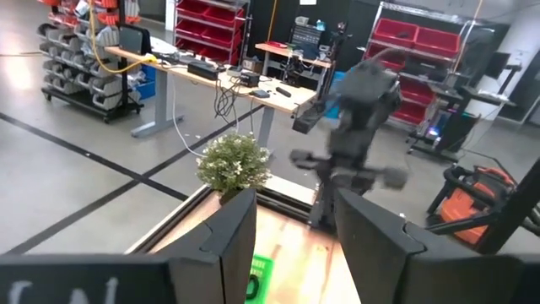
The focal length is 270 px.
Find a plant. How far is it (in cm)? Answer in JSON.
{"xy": [233, 170], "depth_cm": 69.0}
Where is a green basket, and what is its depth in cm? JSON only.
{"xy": [261, 264], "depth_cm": 60.2}
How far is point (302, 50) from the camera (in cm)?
485.0
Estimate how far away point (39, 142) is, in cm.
232.2
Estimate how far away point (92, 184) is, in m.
2.012
